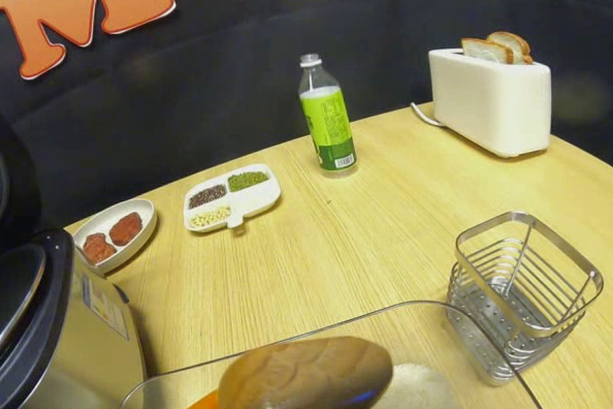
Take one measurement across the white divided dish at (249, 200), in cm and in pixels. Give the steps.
True size: about 16.4 cm
Edges: (183, 217), (278, 182)
Size in pixels = sqrt((278 - 183)^2 + (217 - 182)^2) = 101 px
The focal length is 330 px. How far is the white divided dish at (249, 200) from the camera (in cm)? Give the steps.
Depth = focal length * true size / size in pixels = 330 * 16.4 / 101 = 53.6 cm
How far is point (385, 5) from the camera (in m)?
0.513
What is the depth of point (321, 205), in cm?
45.0
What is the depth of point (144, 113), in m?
0.611
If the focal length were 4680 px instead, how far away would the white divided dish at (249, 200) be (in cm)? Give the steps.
Depth = focal length * true size / size in pixels = 4680 * 16.4 / 101 = 759.9 cm
